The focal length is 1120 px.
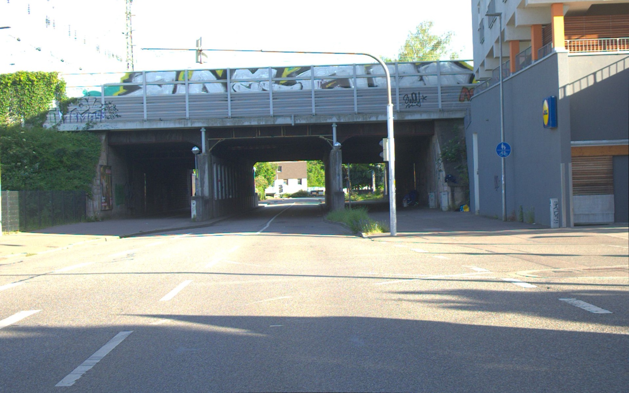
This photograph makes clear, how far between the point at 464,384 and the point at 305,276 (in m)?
10.2

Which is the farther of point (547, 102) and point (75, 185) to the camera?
point (75, 185)

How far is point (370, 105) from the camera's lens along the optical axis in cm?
6671

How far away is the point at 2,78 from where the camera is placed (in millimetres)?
66870

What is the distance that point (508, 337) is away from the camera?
11.0 m

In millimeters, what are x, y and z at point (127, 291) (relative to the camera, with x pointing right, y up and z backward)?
(-2763, -1474, -16743)

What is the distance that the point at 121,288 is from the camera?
17577 millimetres

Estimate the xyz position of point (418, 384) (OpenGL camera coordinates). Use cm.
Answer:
(82, -148, -873)

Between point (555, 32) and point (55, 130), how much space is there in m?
36.2

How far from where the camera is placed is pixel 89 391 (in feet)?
28.0

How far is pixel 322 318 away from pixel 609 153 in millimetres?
25501

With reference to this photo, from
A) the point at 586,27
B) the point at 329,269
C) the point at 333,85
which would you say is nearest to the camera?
the point at 329,269

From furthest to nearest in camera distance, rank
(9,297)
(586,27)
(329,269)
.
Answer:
1. (586,27)
2. (329,269)
3. (9,297)

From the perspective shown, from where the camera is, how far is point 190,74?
66750mm

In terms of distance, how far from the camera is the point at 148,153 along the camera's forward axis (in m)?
77.7

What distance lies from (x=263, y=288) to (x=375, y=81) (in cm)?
5099

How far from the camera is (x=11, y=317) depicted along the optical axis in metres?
13.8

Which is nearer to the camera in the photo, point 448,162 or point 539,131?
point 539,131

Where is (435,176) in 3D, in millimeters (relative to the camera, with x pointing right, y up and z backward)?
(8275, 1053, -75570)

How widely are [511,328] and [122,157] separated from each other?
2340 inches

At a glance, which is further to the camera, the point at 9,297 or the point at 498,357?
the point at 9,297

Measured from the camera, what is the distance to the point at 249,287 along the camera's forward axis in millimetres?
16993

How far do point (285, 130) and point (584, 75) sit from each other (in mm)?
33756
